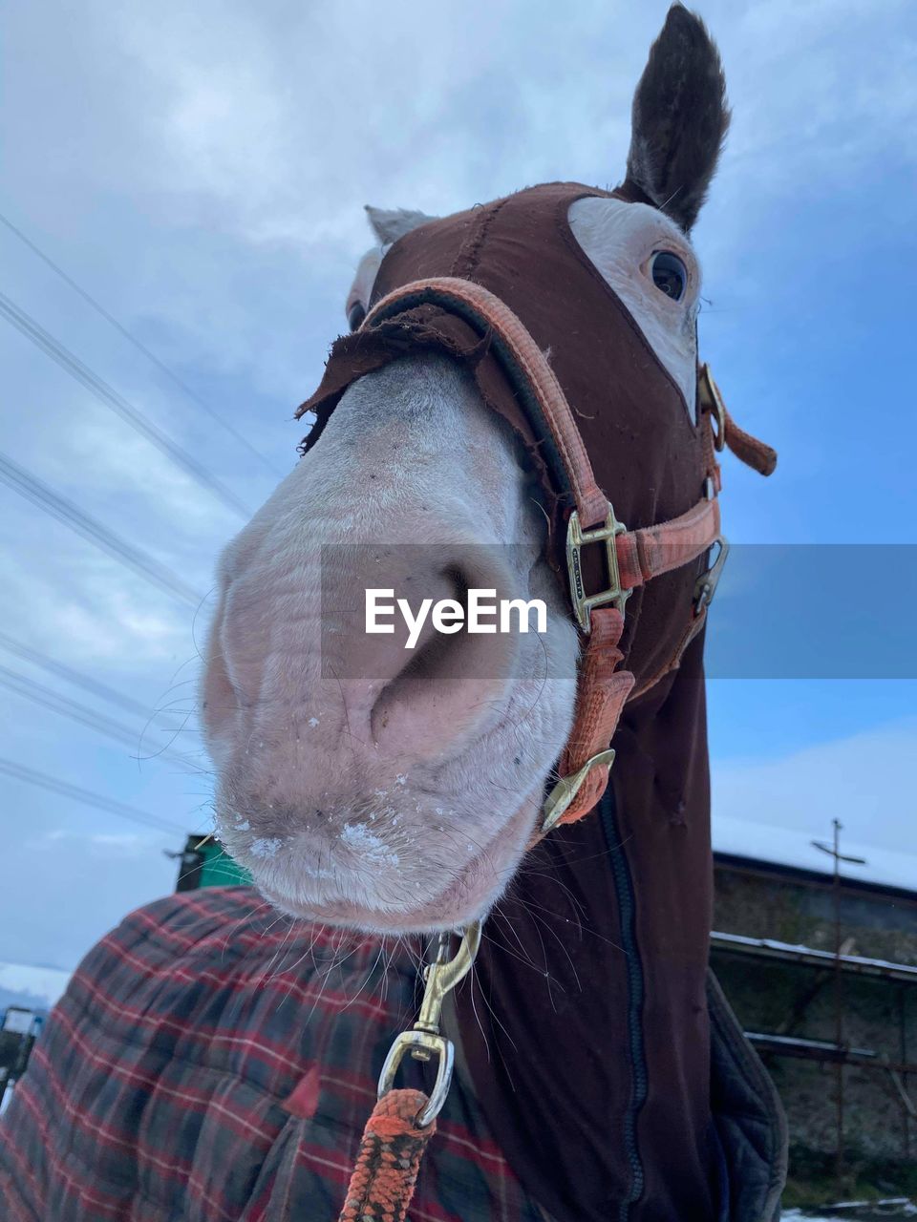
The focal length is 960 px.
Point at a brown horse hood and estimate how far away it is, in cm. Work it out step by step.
Pixel: (581, 363)
Endpoints: (437, 221), (694, 579)
Size in pixels = sqrt((694 - 437)^2 + (579 - 221)^2) = 441 px
Actual size: about 30.0 cm
Distance from the camera = focal length * actual size / size in pixels = 960 * 30.0 / 441 = 65.3 cm
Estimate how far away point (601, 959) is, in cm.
69.2
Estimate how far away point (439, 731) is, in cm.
43.8
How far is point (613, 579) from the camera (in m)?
0.571
